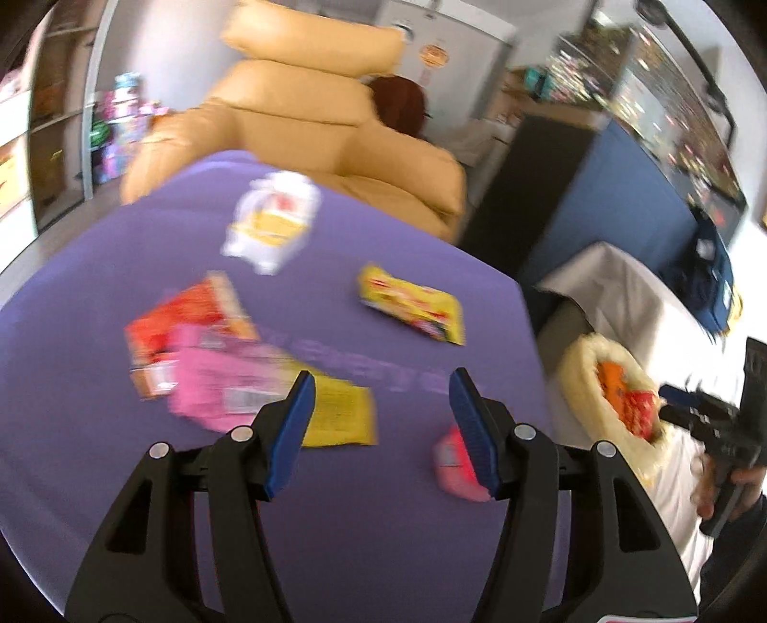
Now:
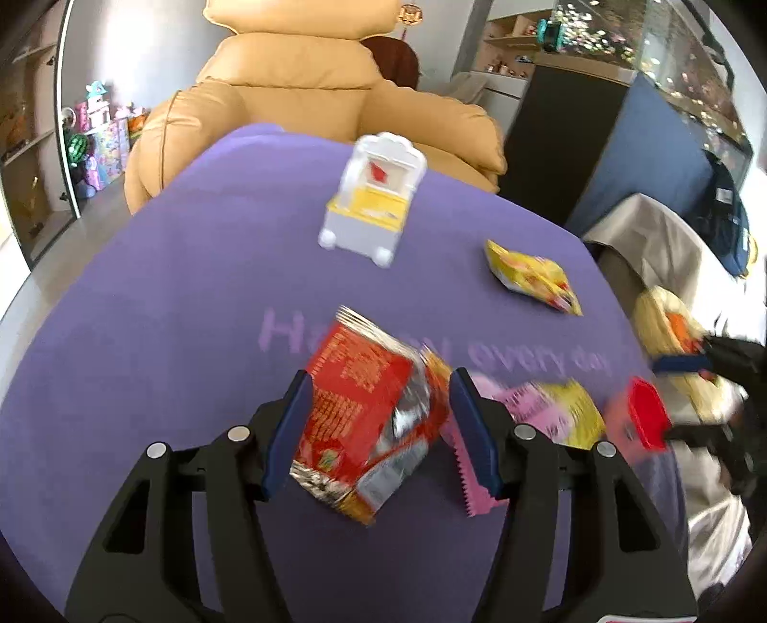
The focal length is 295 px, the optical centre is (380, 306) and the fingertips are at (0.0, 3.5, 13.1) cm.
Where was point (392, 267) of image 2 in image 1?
[275, 276]
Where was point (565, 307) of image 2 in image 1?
[433, 332]
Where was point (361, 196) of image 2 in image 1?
[264, 220]
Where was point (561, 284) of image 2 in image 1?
[441, 313]
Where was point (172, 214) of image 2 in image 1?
[136, 220]
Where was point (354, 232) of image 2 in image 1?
[247, 246]
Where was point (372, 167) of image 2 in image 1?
[278, 198]
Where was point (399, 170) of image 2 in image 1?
[298, 201]
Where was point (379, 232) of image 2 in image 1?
[262, 248]
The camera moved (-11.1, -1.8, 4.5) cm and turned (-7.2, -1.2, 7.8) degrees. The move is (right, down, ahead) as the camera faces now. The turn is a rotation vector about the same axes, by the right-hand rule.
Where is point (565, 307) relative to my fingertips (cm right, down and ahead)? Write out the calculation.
Same point in image 1: (433, 332)
Lens distortion: too large to triangulate
Depth: about 22.9 cm
Right of the camera: about 16.7 cm
Down from the camera: about 0.1 cm
From the fingertips = (right, down, depth) - fingertips = (16.7, 0.1, 22.9) - (0.0, 3.5, 13.1) = (16.7, -3.4, 9.8) cm
Between the fingers? no
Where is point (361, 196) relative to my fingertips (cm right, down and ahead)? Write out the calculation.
Same point in image 1: (264, 220)
Lens distortion: too large to triangulate
Depth: about 21.8 cm
Right of the camera: about -1.5 cm
Down from the camera: about -8.5 cm
From the fingertips = (right, down, depth) - fingertips = (-1.5, -8.5, 21.8) - (0.0, 3.5, 13.1) = (-1.5, -12.0, 8.7) cm
Between the fingers? no
